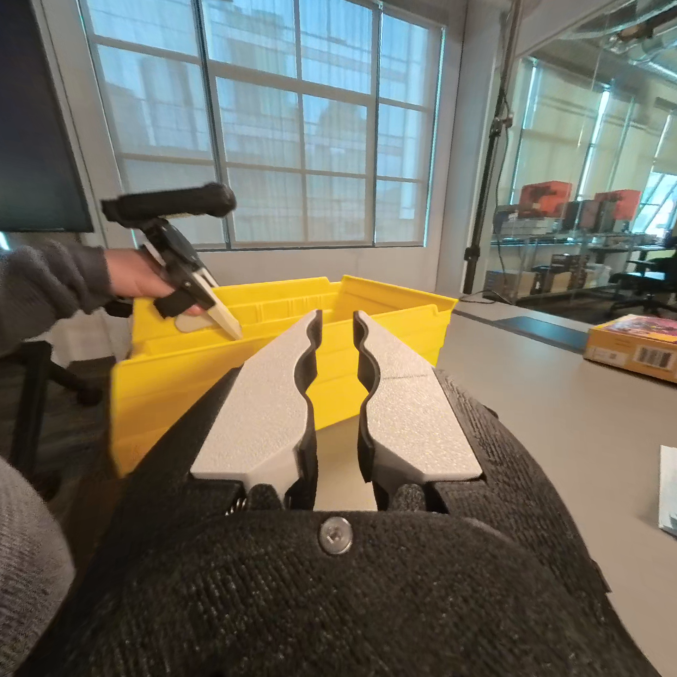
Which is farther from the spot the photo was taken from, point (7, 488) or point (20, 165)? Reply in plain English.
Probably point (20, 165).
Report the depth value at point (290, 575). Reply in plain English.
That's 0.045 m.
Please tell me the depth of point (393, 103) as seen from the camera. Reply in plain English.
Somewhere near 2.835 m.
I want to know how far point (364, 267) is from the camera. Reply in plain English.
It's about 3.178 m away.
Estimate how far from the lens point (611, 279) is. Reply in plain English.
Looks like 4.106 m.
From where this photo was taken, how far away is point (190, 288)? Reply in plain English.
Maybe 0.307 m.
